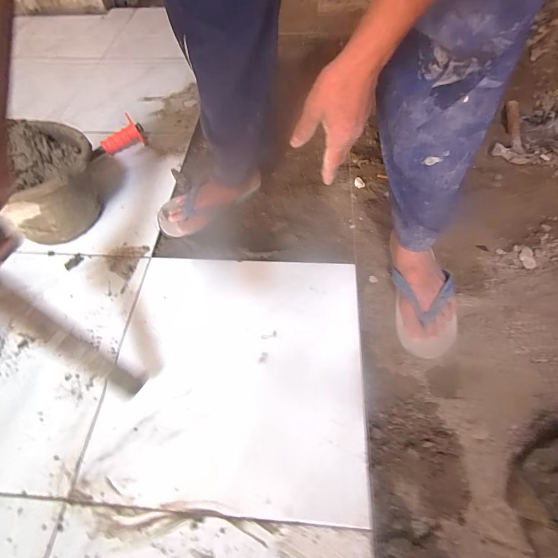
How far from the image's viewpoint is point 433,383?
51.8 centimetres

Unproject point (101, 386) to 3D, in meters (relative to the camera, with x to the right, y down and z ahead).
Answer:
(-0.280, 0.169, 0.508)

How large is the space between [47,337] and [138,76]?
1090 millimetres

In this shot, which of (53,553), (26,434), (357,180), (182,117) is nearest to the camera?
(53,553)

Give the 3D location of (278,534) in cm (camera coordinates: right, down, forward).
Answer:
(-0.1, 31.8, 40.2)

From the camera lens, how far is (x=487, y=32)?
1.071 ft

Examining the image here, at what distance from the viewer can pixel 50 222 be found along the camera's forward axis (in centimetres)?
60.1

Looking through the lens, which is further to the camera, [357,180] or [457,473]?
[357,180]

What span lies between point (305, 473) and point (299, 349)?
0.563 feet

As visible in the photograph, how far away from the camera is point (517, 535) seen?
0.416 meters

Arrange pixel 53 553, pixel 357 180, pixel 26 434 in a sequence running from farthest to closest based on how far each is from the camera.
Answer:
pixel 357 180, pixel 26 434, pixel 53 553

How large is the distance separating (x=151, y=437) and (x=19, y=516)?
0.607 ft

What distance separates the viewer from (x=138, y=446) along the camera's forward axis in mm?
459

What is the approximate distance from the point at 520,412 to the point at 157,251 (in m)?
0.686

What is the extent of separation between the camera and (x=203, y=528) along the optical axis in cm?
40.8

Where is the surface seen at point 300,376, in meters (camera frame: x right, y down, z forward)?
(0.033, 0.152, 0.500)

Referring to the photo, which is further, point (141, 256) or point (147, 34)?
point (147, 34)

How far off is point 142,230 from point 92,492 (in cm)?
46.0

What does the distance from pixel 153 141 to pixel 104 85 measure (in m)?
0.380

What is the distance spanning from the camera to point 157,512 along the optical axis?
420 mm

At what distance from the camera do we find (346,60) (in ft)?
1.133

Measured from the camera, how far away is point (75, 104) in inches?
36.06

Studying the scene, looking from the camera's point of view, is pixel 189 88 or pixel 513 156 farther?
pixel 189 88
